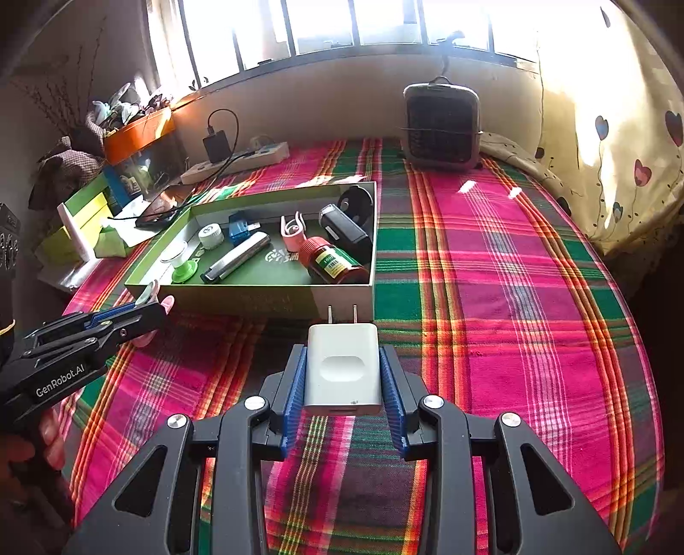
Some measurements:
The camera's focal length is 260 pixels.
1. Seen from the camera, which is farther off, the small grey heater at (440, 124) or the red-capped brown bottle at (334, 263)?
I think the small grey heater.
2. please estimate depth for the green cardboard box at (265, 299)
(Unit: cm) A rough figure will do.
It's about 18cm away.
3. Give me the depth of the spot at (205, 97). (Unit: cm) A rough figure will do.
It's roughly 48cm from the lens.
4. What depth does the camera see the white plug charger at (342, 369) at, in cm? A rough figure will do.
Close to 11cm.
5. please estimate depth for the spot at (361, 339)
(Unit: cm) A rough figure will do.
Looks like 11cm.
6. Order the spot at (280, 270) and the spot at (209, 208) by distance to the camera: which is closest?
the spot at (280, 270)
